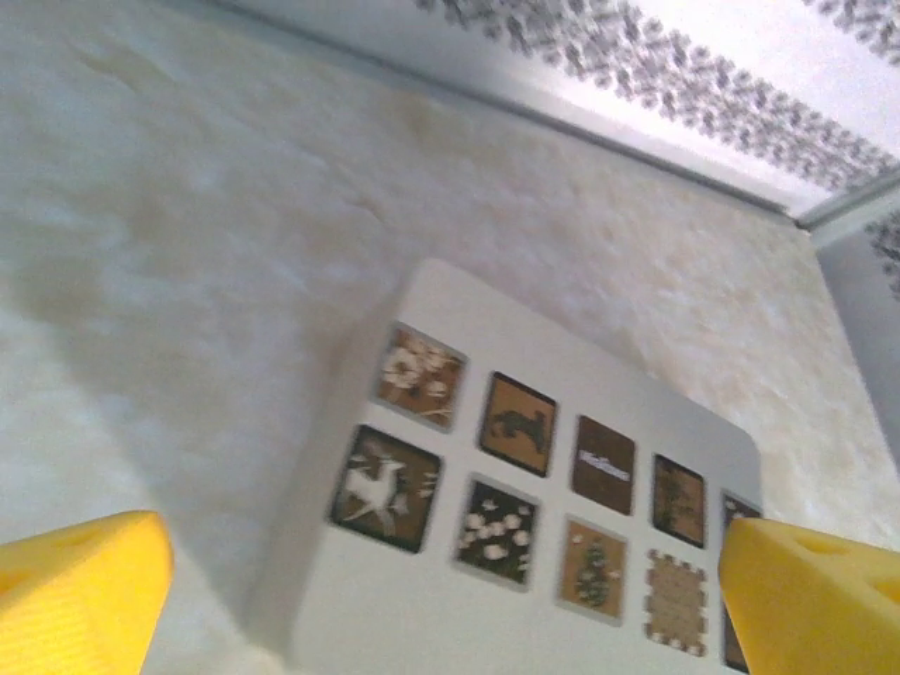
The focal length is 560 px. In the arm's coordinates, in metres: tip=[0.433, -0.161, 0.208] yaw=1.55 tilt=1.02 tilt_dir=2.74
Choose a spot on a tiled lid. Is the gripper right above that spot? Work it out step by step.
Tiled lid: pixel (535, 561)
Going straight down, the gripper lands at: (219, 584)
Error right in the picture ≈ 0.107 m
Error up in the picture ≈ 0.009 m
Picture right, in the arm's axes = (cos(yaw), sin(yaw)) = (cos(1.55), sin(1.55)) = (0.021, 1.000)
Picture up, in the arm's axes = (-sin(yaw), cos(yaw)) = (-1.000, 0.021)
Move = error right * picture right + error up * picture up = 0.107 * (0.021, 1.000) + 0.009 * (-1.000, 0.021) = (-0.007, 0.107) m
Target = tip + move = (0.433, -0.161) + (-0.007, 0.107) = (0.426, -0.054) m
Distance to move = sqrt((-0.007)^2 + 0.107^2) = 0.107 m
Lined up (within 0.02 m)? 0.107 >= 0.02, so no
